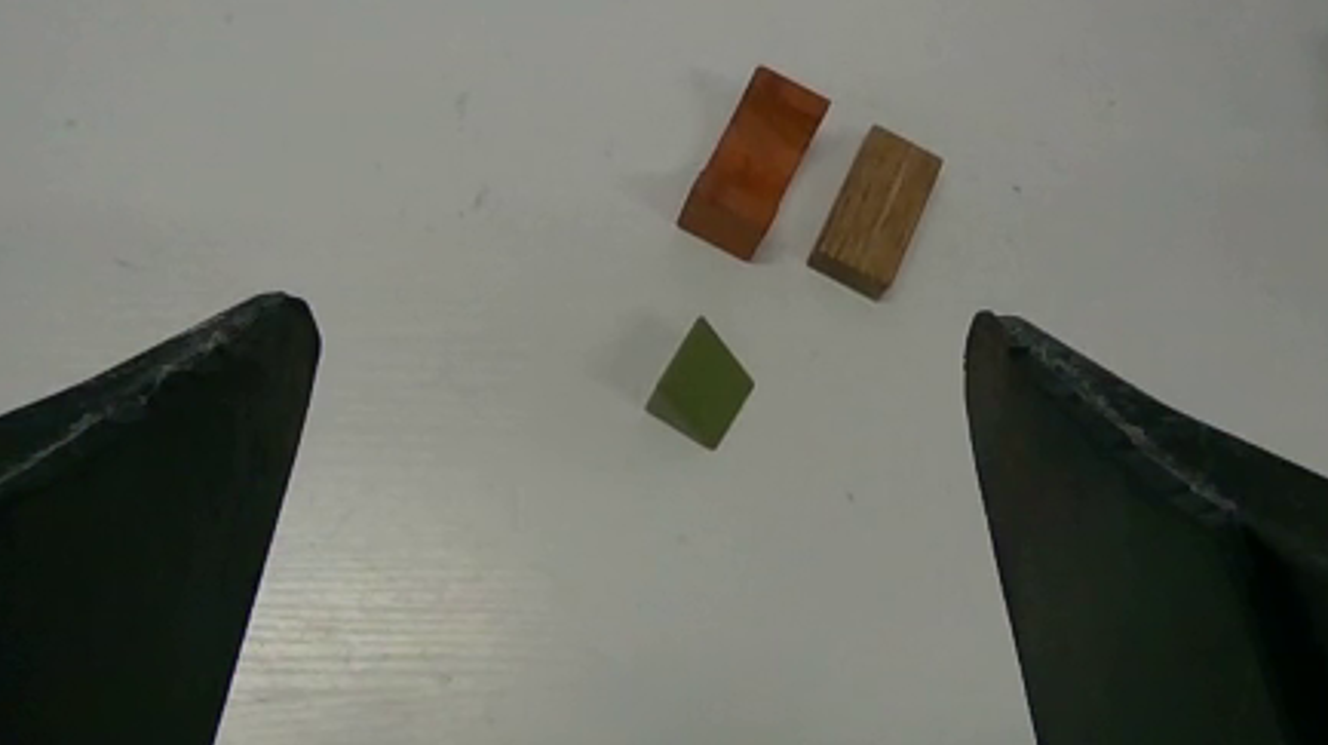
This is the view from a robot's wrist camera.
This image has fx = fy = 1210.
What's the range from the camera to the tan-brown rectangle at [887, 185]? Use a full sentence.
As far as I can tell, the tan-brown rectangle at [887, 185] is 0.441 m from the camera.
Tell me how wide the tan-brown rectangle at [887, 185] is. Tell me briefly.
In reality, the tan-brown rectangle at [887, 185] is 0.029 m wide.
